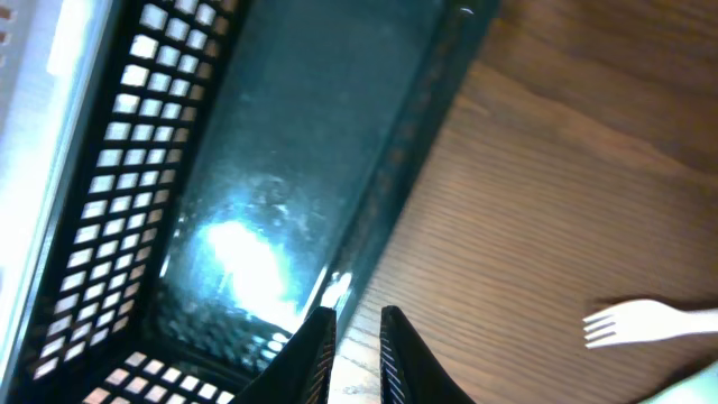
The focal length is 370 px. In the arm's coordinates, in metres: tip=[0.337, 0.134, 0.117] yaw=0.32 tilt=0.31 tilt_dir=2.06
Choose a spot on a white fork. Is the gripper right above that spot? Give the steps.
White fork: at (642, 320)
Where the gripper would land: (368, 231)
Gap right in the image ≈ 0.163 m
Gap up in the image ≈ -0.051 m
Image right, in the arm's axes = (cos(yaw), sin(yaw)) = (cos(0.32), sin(0.32)) = (0.949, 0.315)
Image up, in the arm's axes = (-sin(yaw), cos(yaw)) = (-0.315, 0.949)
Move = gap right × image right + gap up × image up = 0.163 × (0.949, 0.315) + (-0.051) × (-0.315, 0.949) = (0.171, 0.003) m
New position = tip + move = (0.337, 0.134) + (0.171, 0.003) = (0.508, 0.137) m
Distance to move = √(0.171² + 0.003²) = 0.171 m
Lined up (within 0.02 m)? 0.171 ≥ 0.02, so no
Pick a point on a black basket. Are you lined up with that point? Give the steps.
Black basket: at (128, 340)
Where the gripper would land: (368, 231)
Gap right in the image ≈ -0.149 m
Gap up in the image ≈ -0.070 m
Image right, in the arm's axes = (cos(yaw), sin(yaw)) = (cos(0.32), sin(0.32)) = (0.949, 0.315)
Image up, in the arm's axes = (-sin(yaw), cos(yaw)) = (-0.315, 0.949)
Move = gap right × image right + gap up × image up = -0.149 × (0.949, 0.315) + (-0.070) × (-0.315, 0.949) = (-0.119, -0.113) m
New position = tip + move = (0.337, 0.134) + (-0.119, -0.113) = (0.218, 0.021) m
Distance to move = √((-0.119)² + (-0.113)²) = 0.164 m
Lined up (within 0.02 m)? 0.164 ≥ 0.02, so no
